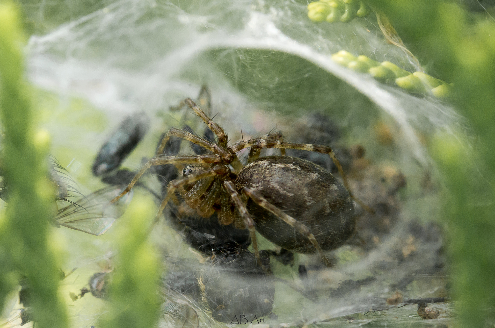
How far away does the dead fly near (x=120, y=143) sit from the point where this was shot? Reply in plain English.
Roughly 1.0 in.
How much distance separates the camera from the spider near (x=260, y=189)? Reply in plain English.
The spider near (x=260, y=189) sits about 0.8 in away.
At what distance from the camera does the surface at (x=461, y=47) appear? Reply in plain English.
Around 0.5 in.
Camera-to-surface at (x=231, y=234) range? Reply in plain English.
Depth: 0.9 in.
